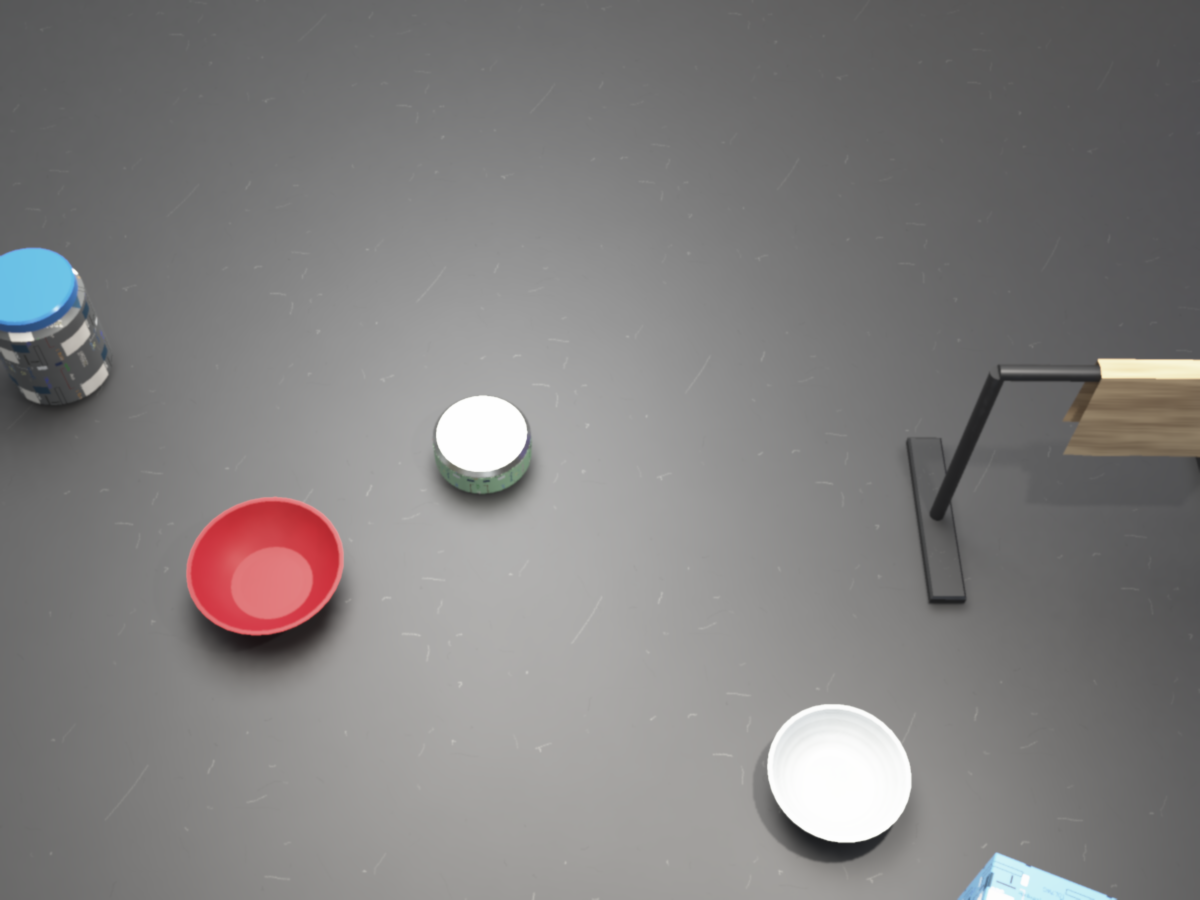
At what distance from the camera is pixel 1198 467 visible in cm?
129.9

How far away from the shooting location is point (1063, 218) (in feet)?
4.780

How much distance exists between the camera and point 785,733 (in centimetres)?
113.0

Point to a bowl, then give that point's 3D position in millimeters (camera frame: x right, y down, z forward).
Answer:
(265, 566), at (-279, 97, 1222)

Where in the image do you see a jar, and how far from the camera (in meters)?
[49,329], 1.226 meters

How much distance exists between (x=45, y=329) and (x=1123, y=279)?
992 mm

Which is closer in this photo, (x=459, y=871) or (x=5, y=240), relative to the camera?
(x=459, y=871)

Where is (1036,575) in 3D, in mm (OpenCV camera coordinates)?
(370, 106, 1239)

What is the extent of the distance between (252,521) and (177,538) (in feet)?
0.229

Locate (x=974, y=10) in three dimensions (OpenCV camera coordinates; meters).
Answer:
(0.415, -0.487, 1.619)

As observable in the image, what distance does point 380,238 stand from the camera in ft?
4.664

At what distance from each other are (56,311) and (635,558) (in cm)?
52.6

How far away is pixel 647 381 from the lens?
1.338 m

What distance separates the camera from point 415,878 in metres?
1.089

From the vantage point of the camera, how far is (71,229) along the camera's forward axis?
4.653 ft

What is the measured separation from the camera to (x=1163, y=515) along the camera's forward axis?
1.274 meters

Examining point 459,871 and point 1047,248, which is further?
point 1047,248

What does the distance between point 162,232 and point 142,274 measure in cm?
5.4
